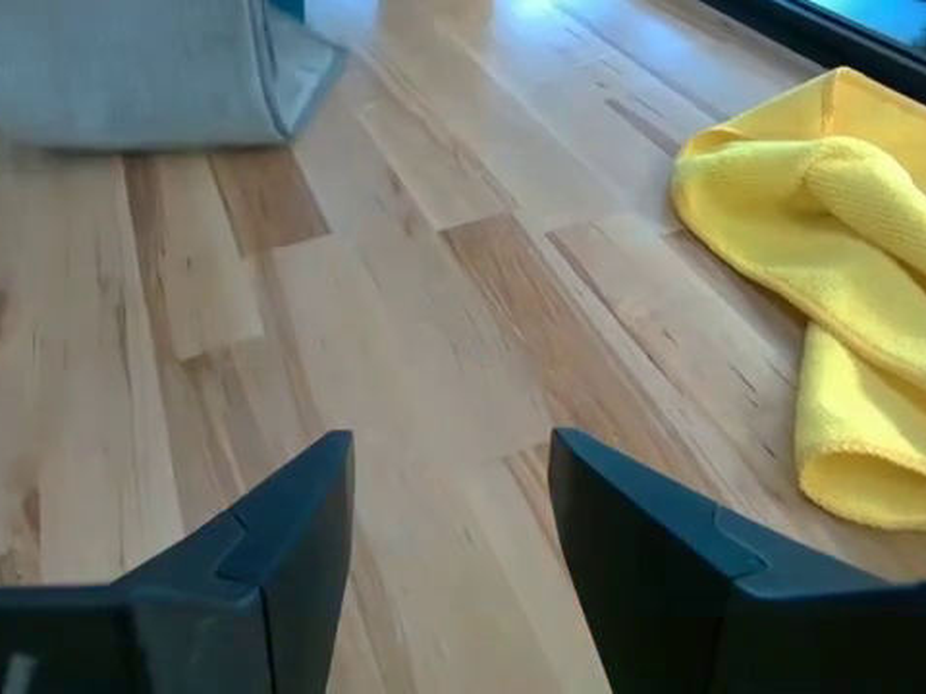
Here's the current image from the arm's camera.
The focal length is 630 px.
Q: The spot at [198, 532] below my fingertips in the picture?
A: Yes.
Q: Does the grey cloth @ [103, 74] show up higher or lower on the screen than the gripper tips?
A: Higher.
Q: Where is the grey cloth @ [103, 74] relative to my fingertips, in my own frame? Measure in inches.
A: 6.4 in to the left, 3.0 in up, 9.9 in forward.
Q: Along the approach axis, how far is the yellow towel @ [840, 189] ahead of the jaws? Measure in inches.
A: 6.5 in.
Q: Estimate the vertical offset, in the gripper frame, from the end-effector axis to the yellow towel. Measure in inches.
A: 1.1 in up.
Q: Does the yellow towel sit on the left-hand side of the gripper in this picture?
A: No.
